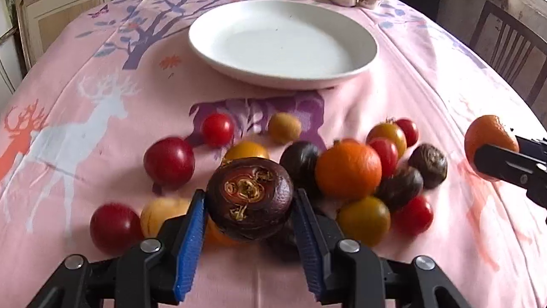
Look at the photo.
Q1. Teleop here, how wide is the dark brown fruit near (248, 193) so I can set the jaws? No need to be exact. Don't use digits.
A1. thirty-eight millimetres

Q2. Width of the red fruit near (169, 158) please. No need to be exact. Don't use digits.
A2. thirty-eight millimetres

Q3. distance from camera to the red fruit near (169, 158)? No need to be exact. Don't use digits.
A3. one hundred seventy-eight millimetres

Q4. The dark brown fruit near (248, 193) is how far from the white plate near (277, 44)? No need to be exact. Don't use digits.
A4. two hundred eighty-five millimetres

